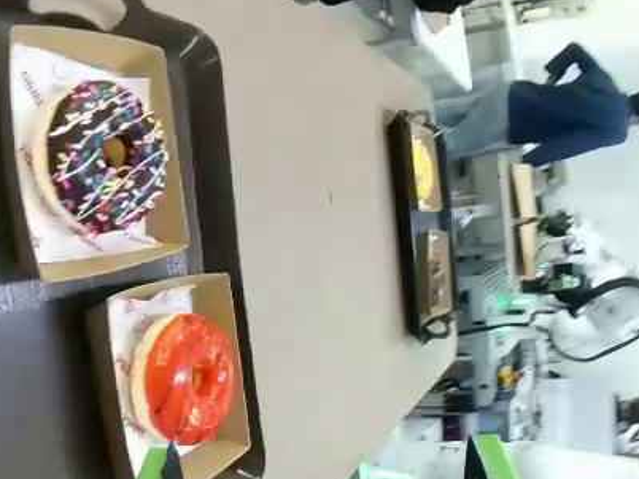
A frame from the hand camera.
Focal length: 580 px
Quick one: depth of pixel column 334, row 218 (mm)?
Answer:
739 millimetres
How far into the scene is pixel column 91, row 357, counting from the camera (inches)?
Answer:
13.7 inches
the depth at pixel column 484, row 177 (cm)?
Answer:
269.9 centimetres
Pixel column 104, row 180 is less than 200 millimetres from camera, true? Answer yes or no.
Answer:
No
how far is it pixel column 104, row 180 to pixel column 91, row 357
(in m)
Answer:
0.118 metres
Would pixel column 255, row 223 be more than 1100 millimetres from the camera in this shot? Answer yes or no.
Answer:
No
